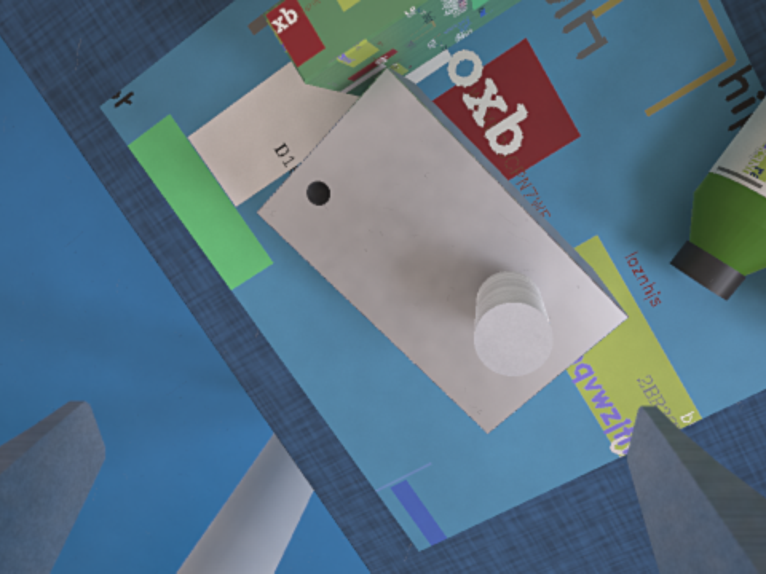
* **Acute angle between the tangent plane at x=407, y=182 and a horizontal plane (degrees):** 0 deg
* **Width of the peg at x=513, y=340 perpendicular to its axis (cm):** 2.5 centimetres
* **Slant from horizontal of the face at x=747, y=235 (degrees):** 33 deg
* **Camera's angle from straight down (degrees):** 19 deg
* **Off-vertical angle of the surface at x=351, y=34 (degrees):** 90 deg
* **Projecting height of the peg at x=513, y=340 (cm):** 4.1 centimetres
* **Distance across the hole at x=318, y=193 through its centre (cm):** 0.9 centimetres
